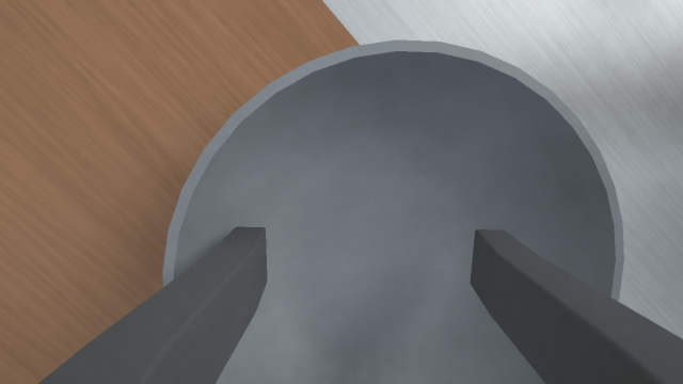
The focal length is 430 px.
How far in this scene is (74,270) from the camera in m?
0.154

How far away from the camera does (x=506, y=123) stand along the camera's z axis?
0.142 meters

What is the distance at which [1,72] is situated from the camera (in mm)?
141

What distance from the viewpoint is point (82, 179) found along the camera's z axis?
150mm

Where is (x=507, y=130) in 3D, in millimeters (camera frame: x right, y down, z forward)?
(55, -20, 144)

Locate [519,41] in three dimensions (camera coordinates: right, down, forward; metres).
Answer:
(0.066, -0.056, 0.160)

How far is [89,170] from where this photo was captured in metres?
0.149

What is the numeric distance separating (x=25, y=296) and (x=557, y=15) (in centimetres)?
21.8

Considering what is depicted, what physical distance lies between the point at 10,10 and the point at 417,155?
0.143 meters

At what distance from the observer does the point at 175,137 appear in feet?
0.495

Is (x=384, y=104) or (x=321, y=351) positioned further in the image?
(x=321, y=351)

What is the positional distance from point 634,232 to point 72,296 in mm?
221

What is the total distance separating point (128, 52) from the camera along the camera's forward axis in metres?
0.145

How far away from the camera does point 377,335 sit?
168 mm

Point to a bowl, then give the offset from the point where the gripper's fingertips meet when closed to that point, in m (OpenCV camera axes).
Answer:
[395, 212], offset (0.011, -0.014, 0.019)

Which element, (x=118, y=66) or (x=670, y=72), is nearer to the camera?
(x=118, y=66)

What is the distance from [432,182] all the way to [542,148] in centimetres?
3.9
